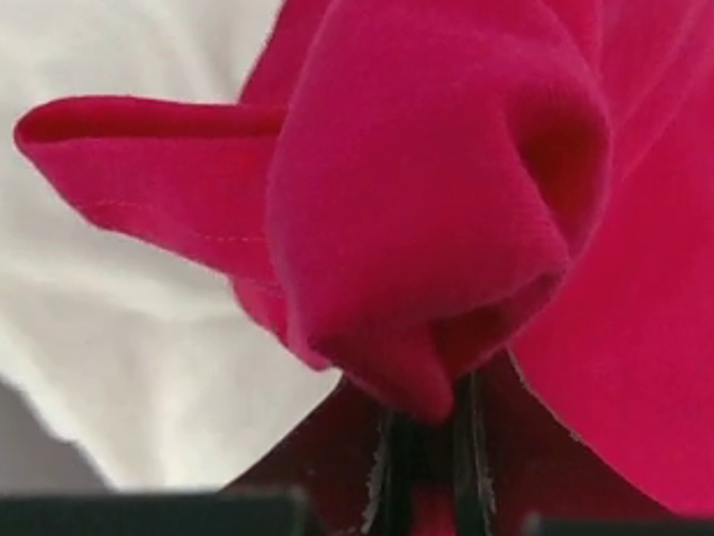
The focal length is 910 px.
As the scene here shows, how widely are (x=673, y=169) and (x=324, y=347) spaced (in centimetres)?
17.8

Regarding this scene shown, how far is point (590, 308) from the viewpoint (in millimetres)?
231

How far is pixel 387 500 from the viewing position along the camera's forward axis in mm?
73

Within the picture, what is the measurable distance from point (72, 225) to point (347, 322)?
0.720 feet

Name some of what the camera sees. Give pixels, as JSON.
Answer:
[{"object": "white t-shirt", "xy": [91, 79]}, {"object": "crimson t-shirt", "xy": [622, 114]}]

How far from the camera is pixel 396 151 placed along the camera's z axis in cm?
9.8

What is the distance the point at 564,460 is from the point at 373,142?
1.54 inches

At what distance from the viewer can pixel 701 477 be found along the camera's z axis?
0.24 metres

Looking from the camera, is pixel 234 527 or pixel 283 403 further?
pixel 283 403

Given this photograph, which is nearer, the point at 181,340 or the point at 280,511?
the point at 280,511

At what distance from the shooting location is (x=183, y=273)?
0.982ft

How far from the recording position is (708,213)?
250mm

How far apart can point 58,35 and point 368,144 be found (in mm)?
218

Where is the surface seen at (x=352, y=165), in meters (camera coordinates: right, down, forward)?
(0.000, -0.011, 0.099)

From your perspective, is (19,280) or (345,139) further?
(19,280)

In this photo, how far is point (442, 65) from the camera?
0.10m

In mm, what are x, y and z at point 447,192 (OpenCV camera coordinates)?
(10, -8, 96)

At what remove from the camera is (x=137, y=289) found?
301 millimetres
